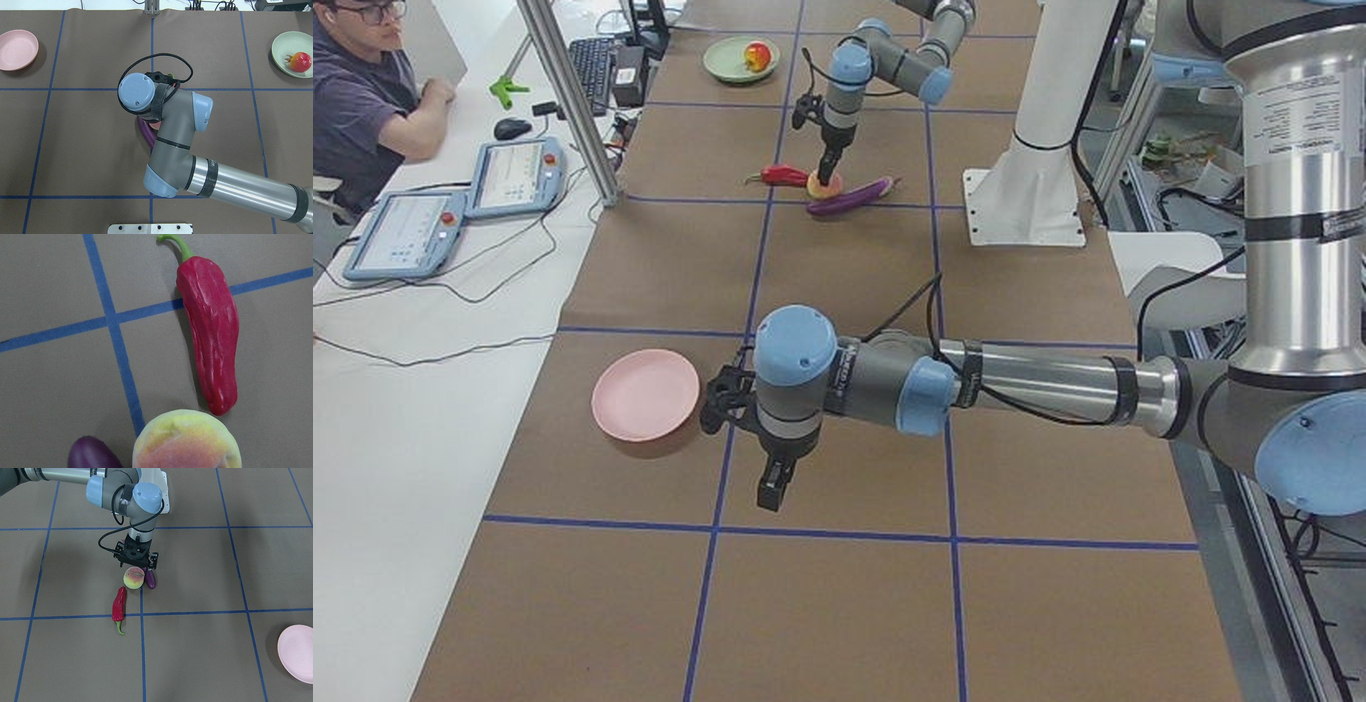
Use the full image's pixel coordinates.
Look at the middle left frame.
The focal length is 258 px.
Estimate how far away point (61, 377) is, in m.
0.222
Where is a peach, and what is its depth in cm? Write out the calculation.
Location: (187, 450)
Edges: (135, 442), (240, 456)
Apparent size = √((240 − 135)² + (456 − 442)²) = 106 px
Actual size ≈ 7.0 cm
Depth = focal length × actual size ÷ apparent size = 258 × 7.0 ÷ 106 = 17.0 cm
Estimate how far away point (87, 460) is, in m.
0.186
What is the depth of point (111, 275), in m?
0.243
